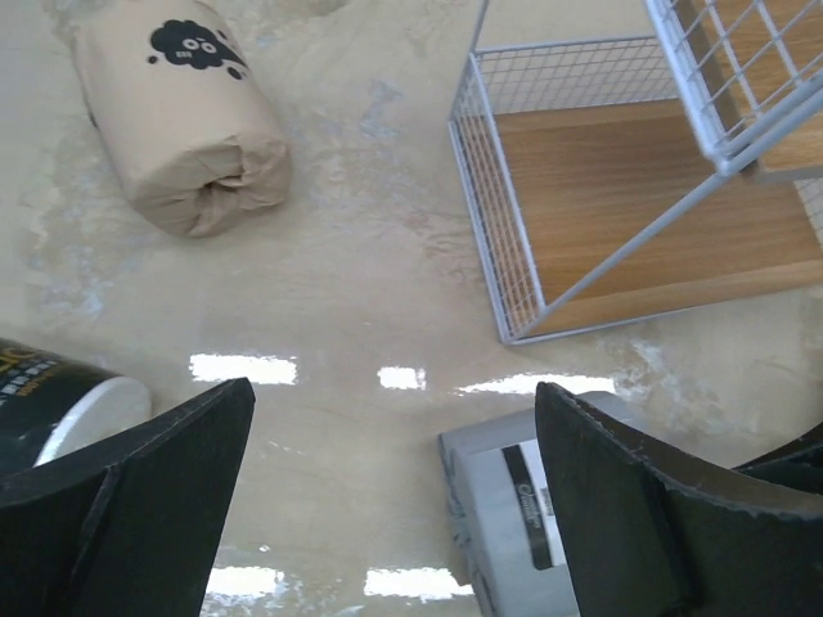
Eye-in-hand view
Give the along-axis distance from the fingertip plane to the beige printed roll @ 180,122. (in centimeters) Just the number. 19.3
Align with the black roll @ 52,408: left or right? left
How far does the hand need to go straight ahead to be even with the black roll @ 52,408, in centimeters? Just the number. 4.8
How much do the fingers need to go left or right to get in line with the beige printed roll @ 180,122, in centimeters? 12.8 left
